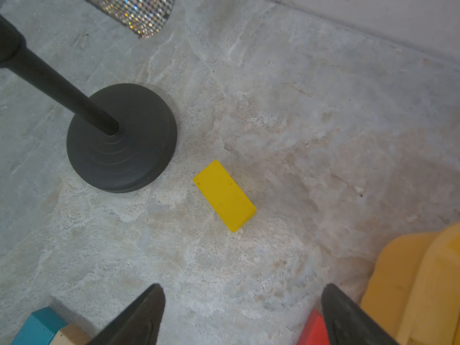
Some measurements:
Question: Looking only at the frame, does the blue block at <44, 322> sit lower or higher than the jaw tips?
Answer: lower

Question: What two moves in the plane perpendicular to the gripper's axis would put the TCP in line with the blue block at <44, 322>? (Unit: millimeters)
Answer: left by 171 millimeters, down by 88 millimeters

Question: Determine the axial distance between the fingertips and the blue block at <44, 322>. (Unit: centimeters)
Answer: 3.4 centimeters

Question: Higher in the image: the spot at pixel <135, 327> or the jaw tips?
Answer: the jaw tips

